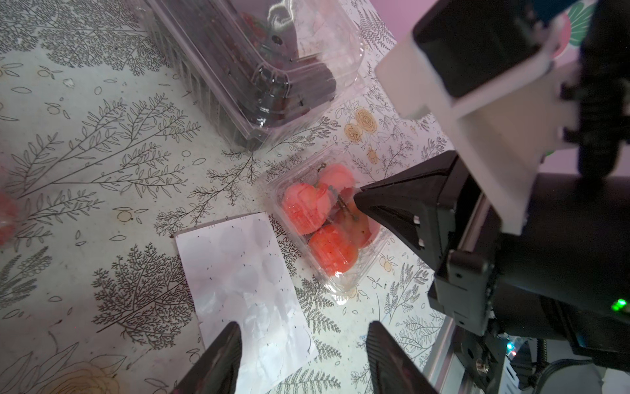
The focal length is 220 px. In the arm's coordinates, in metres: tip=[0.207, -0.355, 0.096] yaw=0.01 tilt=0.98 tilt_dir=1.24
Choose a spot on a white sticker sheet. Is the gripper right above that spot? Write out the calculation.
White sticker sheet: pixel (238, 273)
Spot straight below the gripper: (257, 322)
Offset right in the image ≈ -0.019 m
Offset up in the image ≈ 0.032 m
Image right, in the arm's axes = (cos(yaw), sin(yaw)) = (cos(0.01), sin(0.01)) = (1.000, 0.010)
Image up, in the arm's axes = (-sin(yaw), cos(yaw)) = (-0.010, 1.000)
Move = offset right × image right + offset up × image up = -0.019 × (1.000, 0.010) + 0.032 × (-0.010, 1.000) = (-0.019, 0.032) m
Target = tip + move = (0.207, -0.355) + (-0.019, 0.032) = (0.188, -0.323) m
Distance to move = √((-0.019)² + 0.032²) = 0.037 m
Lined up (within 0.02 m)? 0.037 ≥ 0.02, so no
